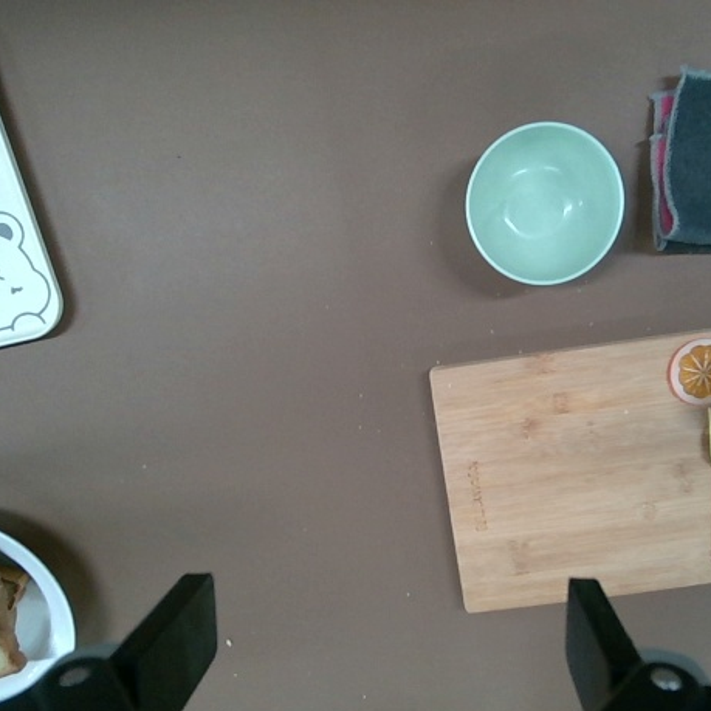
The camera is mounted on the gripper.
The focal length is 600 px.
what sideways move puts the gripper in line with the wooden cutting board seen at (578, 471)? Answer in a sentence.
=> Taken left-right from the claw, the wooden cutting board seen at (578, 471) is located 14.2 centimeters to the right.
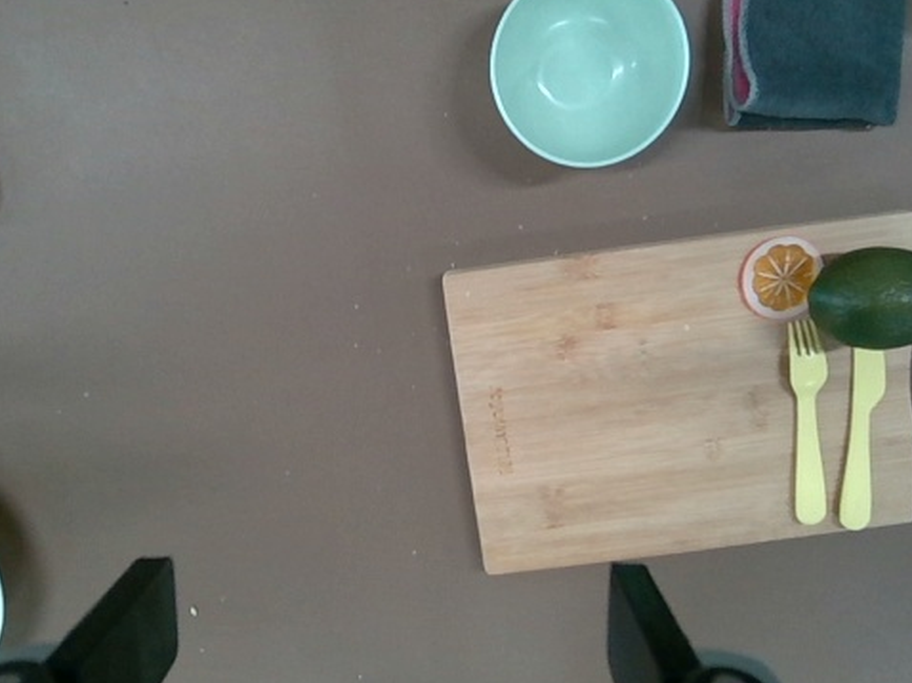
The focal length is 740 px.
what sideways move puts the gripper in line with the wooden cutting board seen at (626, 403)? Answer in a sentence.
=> Taken left-right from the claw, the wooden cutting board seen at (626, 403) is located 14.4 centimeters to the right.
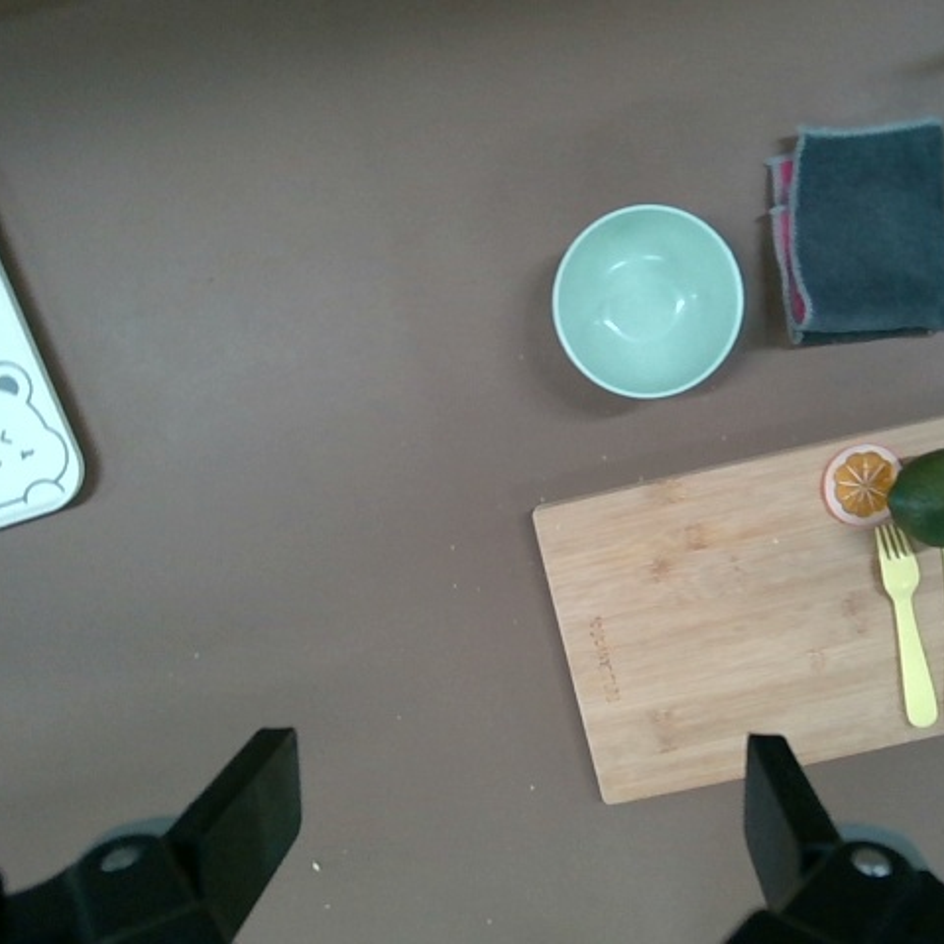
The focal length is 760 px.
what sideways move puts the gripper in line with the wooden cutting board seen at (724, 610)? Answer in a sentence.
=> Taken left-right from the claw, the wooden cutting board seen at (724, 610) is located 12.1 centimeters to the right.
